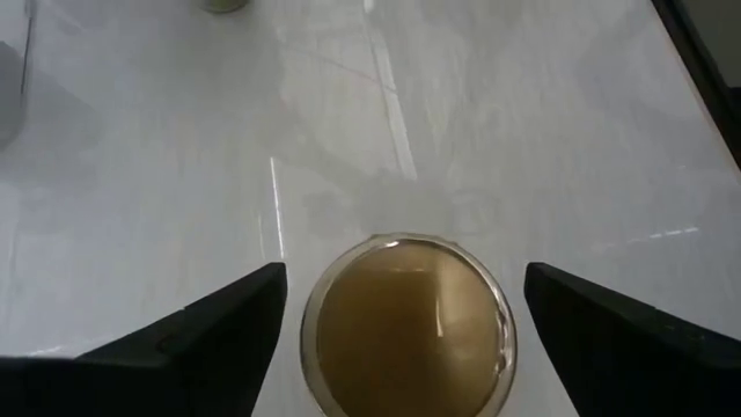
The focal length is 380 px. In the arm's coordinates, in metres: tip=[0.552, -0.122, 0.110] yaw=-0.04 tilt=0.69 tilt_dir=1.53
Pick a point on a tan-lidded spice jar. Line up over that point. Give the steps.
Tan-lidded spice jar: pixel (405, 337)
Going straight down, the gripper lands at: (408, 277)
Gap right in the picture ≈ -0.001 m
Gap up in the picture ≈ -0.017 m
Picture right, in the arm's axes = (cos(yaw), sin(yaw)) = (cos(-0.04), sin(-0.04)) = (0.999, -0.040)
Picture up, in the arm's axes = (-sin(yaw), cos(yaw)) = (0.040, 0.999)
Move = gap right × picture right + gap up × picture up = -0.001 × (0.999, -0.040) + (-0.017) × (0.040, 0.999) = (-0.002, -0.017) m
Target = tip + move = (0.552, -0.122) + (-0.002, -0.017) = (0.550, -0.139) m
Distance to move = √((-0.002)² + (-0.017)²) = 0.017 m
Already lined up (within 0.02 m)? 0.017 < 0.02, so yes
